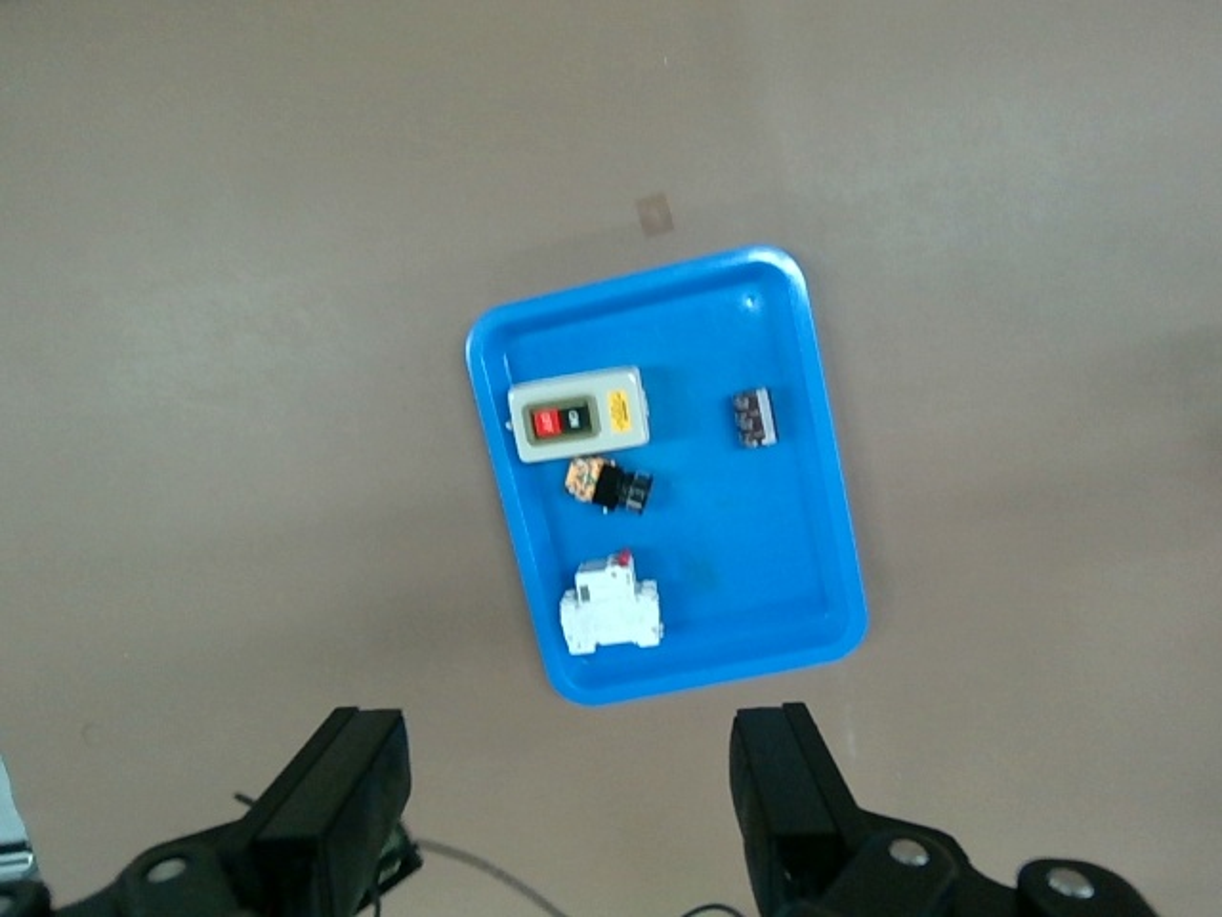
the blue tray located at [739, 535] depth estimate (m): 0.614
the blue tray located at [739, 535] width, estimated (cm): 26.2
